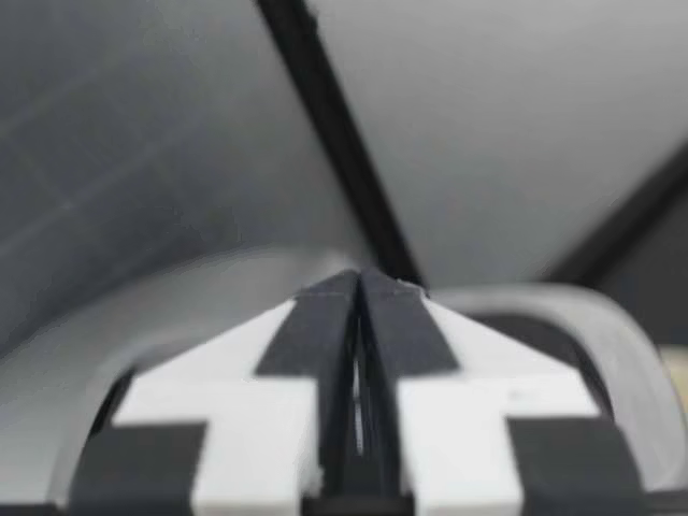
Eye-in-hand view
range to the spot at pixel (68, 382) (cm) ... 28.9
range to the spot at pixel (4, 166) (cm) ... 31.4
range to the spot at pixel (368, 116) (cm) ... 41.6
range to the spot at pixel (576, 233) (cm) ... 62.8
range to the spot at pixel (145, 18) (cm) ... 32.7
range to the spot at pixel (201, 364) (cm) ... 7.2
